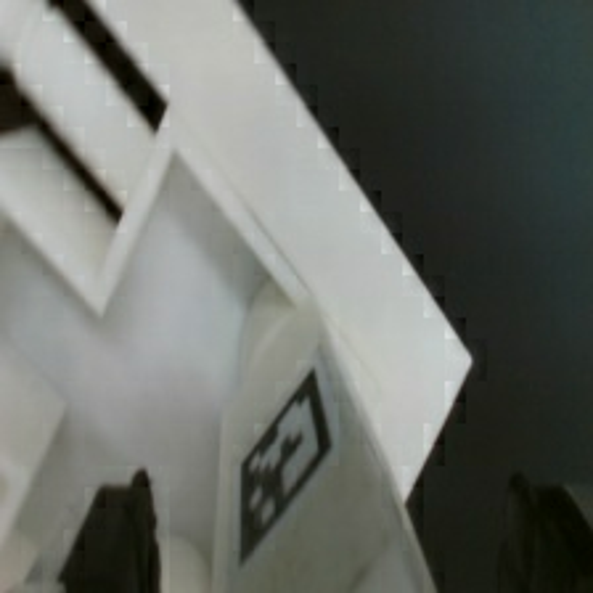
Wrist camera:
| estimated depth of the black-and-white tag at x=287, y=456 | 8.1cm |
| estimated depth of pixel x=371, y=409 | 12.2cm |
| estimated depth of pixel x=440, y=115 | 14.1cm |
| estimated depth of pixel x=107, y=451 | 14.0cm |
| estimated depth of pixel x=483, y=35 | 13.9cm |
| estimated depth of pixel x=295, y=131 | 10.6cm |
